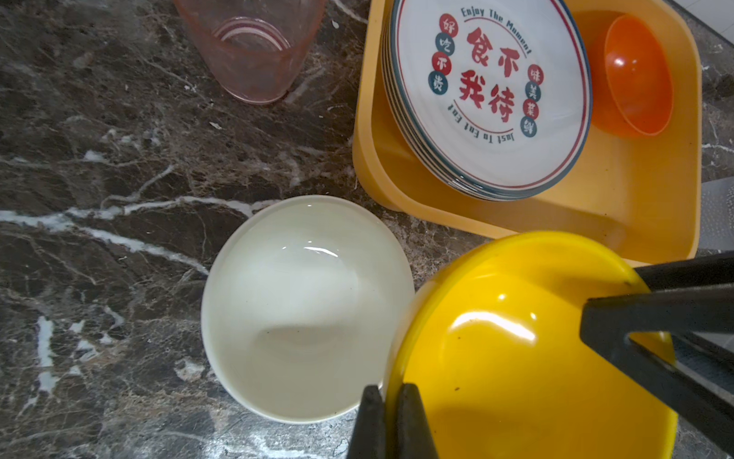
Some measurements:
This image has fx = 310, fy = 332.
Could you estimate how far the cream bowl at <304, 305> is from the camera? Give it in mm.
Somewhere near 223 millimeters.
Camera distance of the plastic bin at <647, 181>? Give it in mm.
About 319 millimeters from the camera.
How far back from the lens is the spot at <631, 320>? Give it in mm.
Depth: 102 millimeters.
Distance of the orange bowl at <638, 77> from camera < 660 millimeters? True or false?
true
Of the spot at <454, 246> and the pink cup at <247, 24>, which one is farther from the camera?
The spot at <454, 246>, I'd say.
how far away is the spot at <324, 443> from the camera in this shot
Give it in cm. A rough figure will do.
Approximately 23 centimeters.
